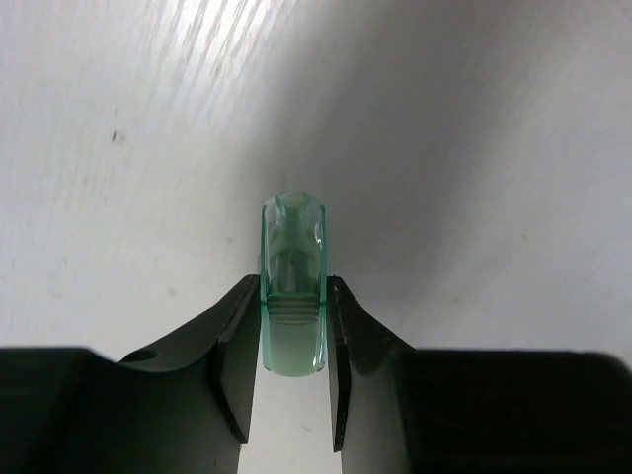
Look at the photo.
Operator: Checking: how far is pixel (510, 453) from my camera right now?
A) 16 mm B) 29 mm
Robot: B
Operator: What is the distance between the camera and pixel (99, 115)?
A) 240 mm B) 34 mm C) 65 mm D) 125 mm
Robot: D
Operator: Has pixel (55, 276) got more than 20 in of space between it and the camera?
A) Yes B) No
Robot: B
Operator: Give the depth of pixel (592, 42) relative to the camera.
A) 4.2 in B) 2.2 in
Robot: A
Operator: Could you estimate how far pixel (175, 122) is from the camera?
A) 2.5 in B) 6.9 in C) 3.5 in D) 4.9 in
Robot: D
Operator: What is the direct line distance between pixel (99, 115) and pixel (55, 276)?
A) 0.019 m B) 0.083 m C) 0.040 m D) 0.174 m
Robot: B
